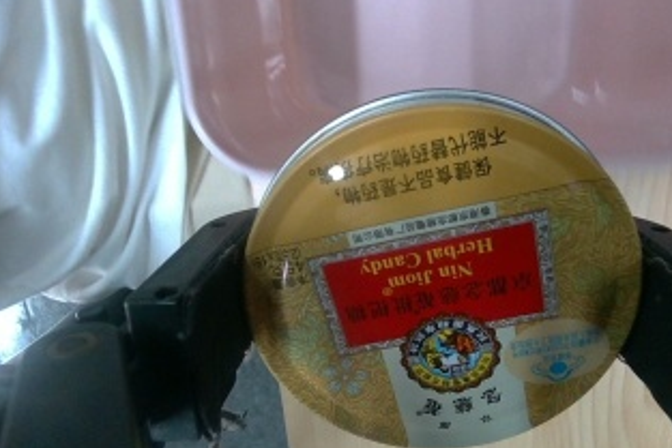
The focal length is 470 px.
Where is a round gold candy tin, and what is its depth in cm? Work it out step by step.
Location: (445, 245)
Endpoints: (247, 269), (638, 269)
Size in pixels = 638 - 247 = 391 px
Actual size ≈ 6.7 cm
Distance = focal length · actual size / size in pixels = 470 · 6.7 / 391 = 8.1 cm
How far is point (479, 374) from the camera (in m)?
0.09
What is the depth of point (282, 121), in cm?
25.4
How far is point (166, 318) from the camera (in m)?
0.07
